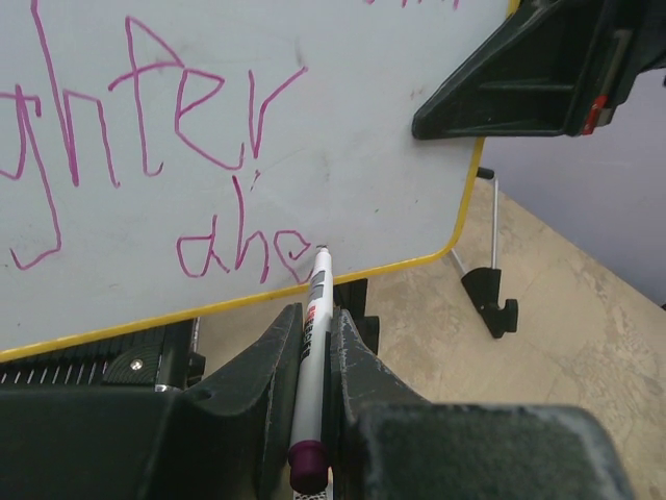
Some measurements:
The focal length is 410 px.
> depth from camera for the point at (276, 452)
It's about 0.076 meters away.
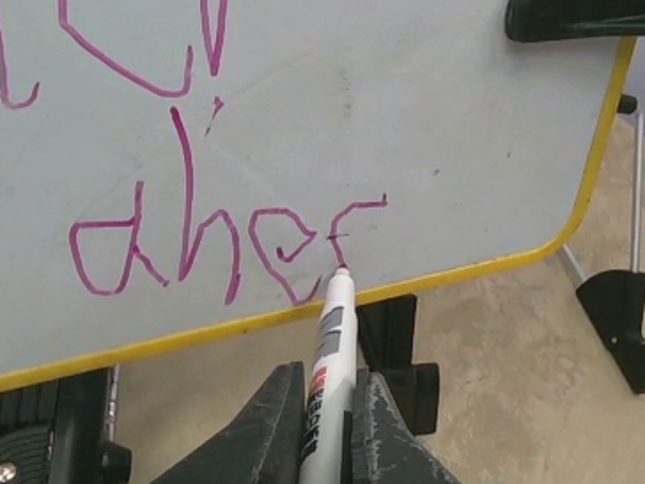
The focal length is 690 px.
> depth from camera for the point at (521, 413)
It's about 0.334 meters away.
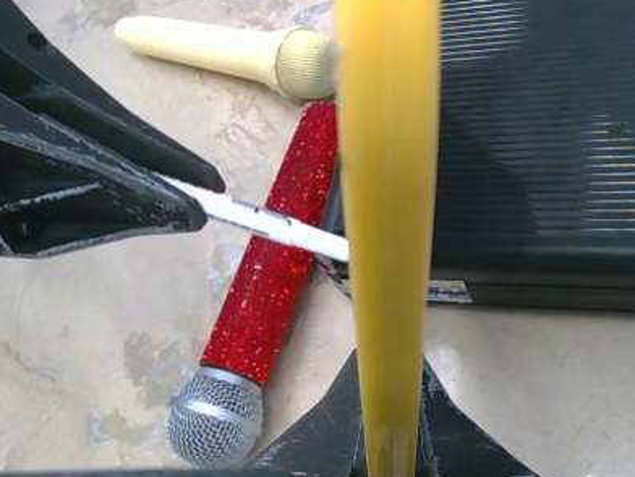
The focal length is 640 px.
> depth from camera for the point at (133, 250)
It's about 0.474 meters away.
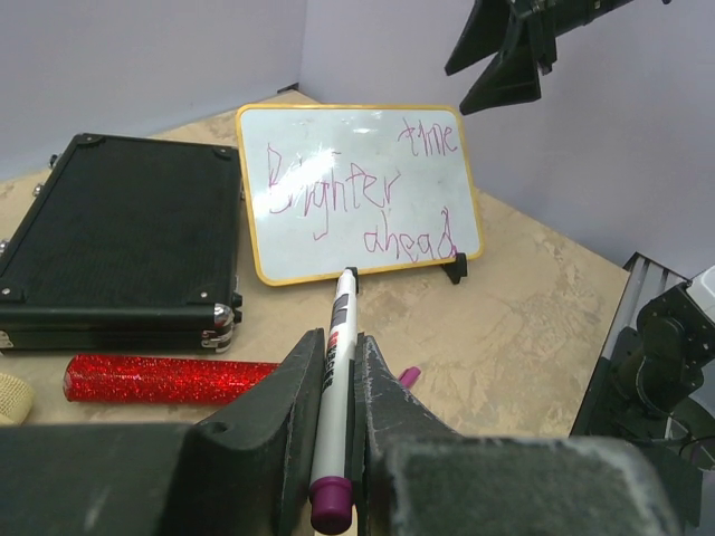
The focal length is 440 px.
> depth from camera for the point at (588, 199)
It's about 0.698 meters away.
